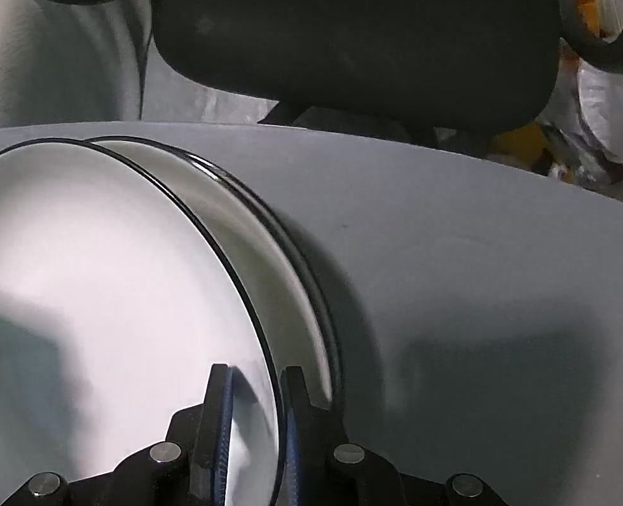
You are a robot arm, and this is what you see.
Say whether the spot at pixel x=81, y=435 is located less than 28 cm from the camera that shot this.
yes
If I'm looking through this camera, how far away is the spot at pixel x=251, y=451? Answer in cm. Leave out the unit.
10.8
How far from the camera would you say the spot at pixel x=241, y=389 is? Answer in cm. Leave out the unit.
11.1
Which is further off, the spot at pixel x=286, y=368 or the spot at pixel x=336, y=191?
spot at pixel x=336, y=191
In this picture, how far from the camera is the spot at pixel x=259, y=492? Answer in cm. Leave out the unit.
10.3
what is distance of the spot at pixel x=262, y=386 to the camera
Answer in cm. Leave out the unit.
10.5
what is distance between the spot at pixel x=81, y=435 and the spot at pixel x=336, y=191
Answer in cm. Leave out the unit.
14.7
